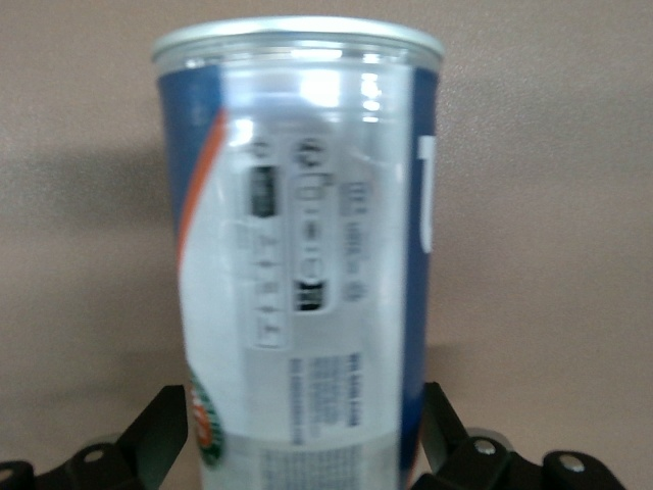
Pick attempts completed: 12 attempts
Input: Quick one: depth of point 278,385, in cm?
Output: Roughly 9.3cm
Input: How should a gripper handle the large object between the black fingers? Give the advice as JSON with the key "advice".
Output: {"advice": "Grip it evenly from both sides around its curved body, use moderate force so the wall doesn't dent, and keep it upright while lifting."}
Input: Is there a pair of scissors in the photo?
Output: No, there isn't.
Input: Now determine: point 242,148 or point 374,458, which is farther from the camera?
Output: Point 374,458
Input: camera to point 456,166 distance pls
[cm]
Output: Roughly 14.2cm
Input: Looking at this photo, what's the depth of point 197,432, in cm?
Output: Roughly 10.6cm
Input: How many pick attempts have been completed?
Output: 12 attempts
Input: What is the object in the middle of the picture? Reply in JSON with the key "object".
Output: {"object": "cylindrical can with a printed label"}
